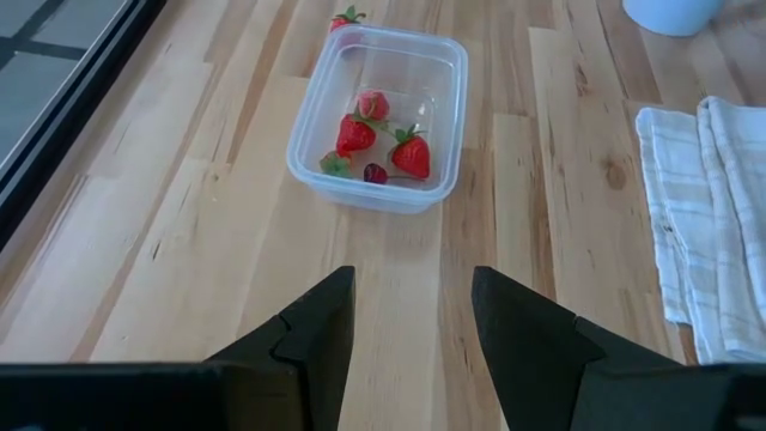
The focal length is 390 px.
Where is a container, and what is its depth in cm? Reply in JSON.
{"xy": [397, 61], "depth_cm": 38.2}
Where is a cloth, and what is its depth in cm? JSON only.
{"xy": [703, 150], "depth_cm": 33.9}
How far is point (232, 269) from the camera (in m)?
0.277
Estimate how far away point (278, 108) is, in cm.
35.0
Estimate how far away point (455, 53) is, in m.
0.343
